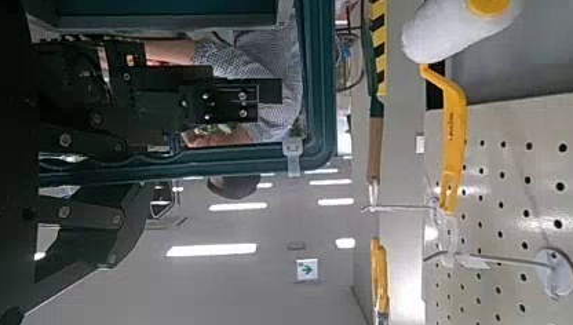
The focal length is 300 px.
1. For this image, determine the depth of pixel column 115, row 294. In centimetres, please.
328.5
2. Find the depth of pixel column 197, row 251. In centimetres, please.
356.6
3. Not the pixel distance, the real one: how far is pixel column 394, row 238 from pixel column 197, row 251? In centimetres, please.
239.2
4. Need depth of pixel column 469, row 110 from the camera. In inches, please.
12.6
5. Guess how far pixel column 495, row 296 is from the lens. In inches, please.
11.6
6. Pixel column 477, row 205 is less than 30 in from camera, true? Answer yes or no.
yes
